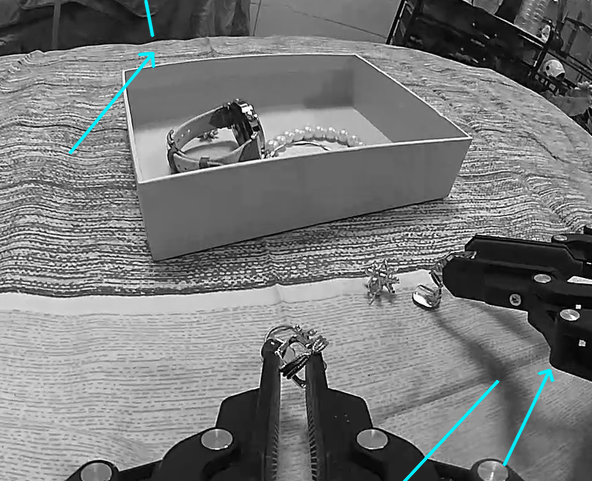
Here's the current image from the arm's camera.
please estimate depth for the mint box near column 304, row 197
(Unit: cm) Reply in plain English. 19.9 centimetres from the camera.
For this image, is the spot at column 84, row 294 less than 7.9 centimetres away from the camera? no
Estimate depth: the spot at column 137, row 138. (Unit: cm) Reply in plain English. Maybe 26.1 centimetres.
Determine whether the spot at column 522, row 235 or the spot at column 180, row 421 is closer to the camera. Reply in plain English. The spot at column 180, row 421, it seems.
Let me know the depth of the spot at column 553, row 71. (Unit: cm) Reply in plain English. Approximately 326.0 centimetres.
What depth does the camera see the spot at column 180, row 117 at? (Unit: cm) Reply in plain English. 28.2 centimetres from the camera.
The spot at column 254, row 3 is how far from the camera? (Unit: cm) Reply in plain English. The depth is 124.7 centimetres.
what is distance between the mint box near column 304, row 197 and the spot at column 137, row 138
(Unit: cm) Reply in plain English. roughly 14.3 centimetres
